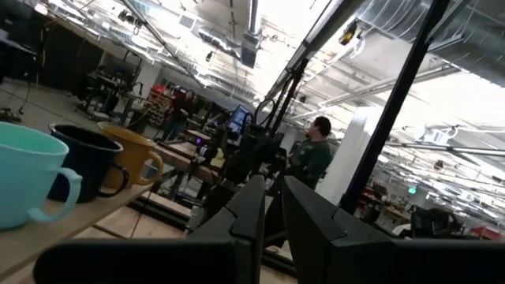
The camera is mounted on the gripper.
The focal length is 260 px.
### how far to the turquoise mug at (20, 158) from the fingertips
Give it in cm. No need to be exact. Return JSON.
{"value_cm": 26}

### Please find the distance between the amber mug at (137, 153) and the gripper's fingertips. Give it in cm. No need to be exact. Return JSON.
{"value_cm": 44}

### How far are the tips of the gripper jaws from the black mug at (93, 151)? Give it in cm. No need to be exact. Return JSON.
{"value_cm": 35}

